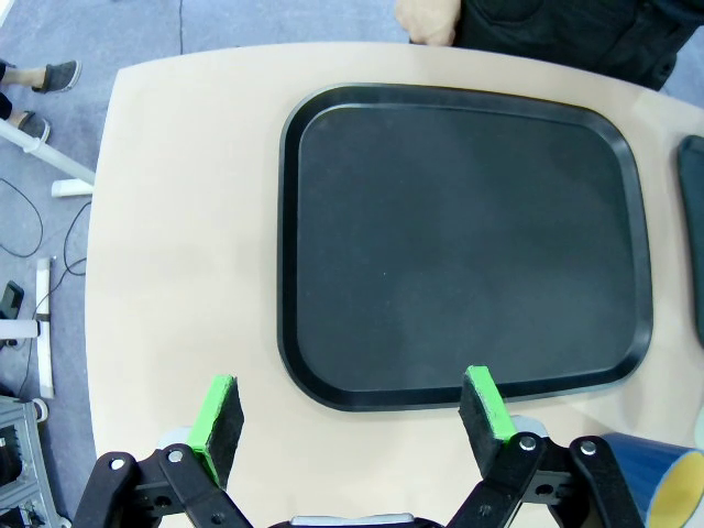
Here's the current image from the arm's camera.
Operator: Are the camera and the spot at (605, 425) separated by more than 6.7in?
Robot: Yes
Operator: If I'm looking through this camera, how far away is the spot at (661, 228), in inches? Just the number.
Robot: 13.1
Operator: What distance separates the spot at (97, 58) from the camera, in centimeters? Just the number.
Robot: 122.8
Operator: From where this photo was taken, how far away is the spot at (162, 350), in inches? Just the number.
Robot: 11.9
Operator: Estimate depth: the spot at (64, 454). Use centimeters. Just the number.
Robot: 106.8
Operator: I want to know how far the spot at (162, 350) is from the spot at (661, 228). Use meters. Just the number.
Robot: 0.502
